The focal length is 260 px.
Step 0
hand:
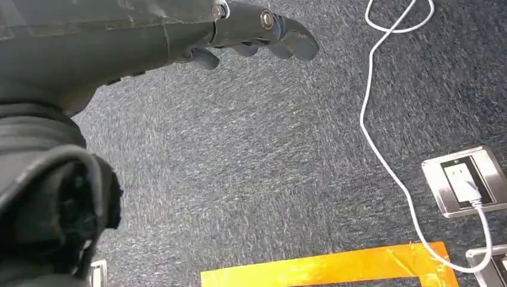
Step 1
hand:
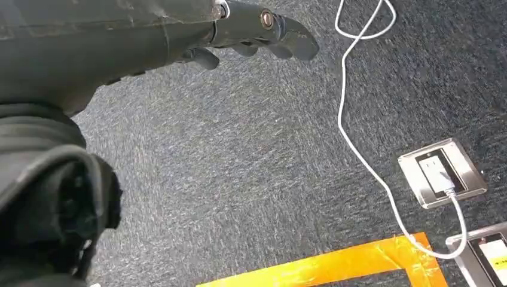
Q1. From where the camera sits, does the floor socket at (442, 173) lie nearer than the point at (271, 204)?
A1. Yes

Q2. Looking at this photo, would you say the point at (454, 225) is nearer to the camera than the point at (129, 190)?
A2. Yes

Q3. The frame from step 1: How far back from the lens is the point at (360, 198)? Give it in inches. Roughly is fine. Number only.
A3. 24

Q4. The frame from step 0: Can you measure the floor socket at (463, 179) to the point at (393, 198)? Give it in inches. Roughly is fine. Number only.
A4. 5

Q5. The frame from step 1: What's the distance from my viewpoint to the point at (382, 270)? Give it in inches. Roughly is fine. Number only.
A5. 22

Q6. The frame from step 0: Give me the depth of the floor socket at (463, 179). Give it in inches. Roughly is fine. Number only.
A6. 20

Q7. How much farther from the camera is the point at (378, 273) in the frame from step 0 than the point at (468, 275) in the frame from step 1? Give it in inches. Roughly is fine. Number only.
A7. 3

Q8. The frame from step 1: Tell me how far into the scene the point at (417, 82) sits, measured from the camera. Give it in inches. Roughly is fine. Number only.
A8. 23

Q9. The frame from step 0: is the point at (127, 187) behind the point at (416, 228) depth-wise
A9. Yes

